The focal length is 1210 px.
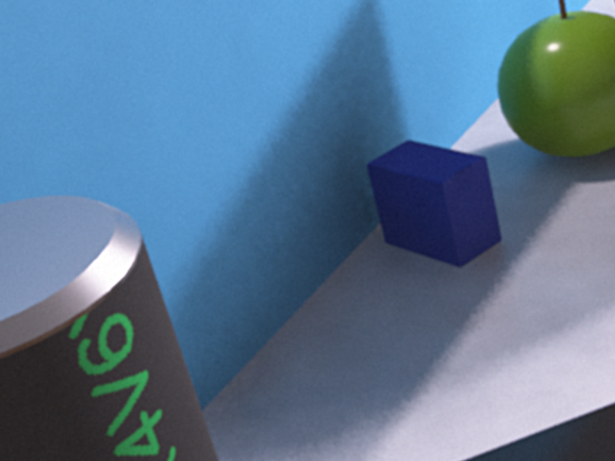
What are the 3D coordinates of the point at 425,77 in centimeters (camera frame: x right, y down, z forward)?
(4.9, -6.4, 51.2)

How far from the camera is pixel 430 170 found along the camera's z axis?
1.426 ft

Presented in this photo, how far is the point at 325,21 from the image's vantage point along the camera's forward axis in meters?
0.446

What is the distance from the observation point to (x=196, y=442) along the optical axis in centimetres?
25.0

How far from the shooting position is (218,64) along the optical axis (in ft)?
1.294

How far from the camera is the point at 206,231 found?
0.393 meters

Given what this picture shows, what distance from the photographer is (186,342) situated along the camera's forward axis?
387mm

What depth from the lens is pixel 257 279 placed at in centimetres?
41.8

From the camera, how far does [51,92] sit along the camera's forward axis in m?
0.332

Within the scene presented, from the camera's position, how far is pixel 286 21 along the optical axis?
1.395 feet
